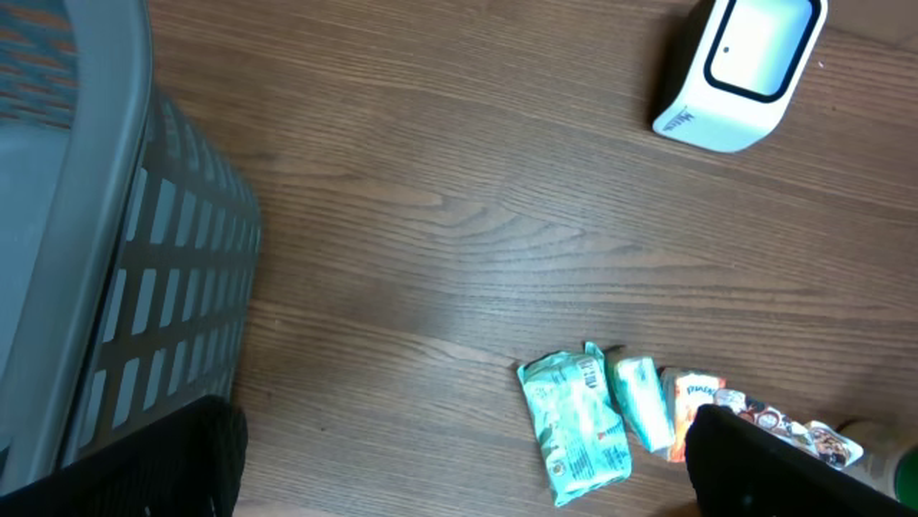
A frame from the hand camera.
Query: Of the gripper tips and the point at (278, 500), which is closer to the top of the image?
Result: The gripper tips
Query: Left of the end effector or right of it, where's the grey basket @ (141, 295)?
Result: Left
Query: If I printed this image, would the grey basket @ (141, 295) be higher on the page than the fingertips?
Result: Yes
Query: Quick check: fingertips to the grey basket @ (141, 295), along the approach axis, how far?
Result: 8.2 centimetres
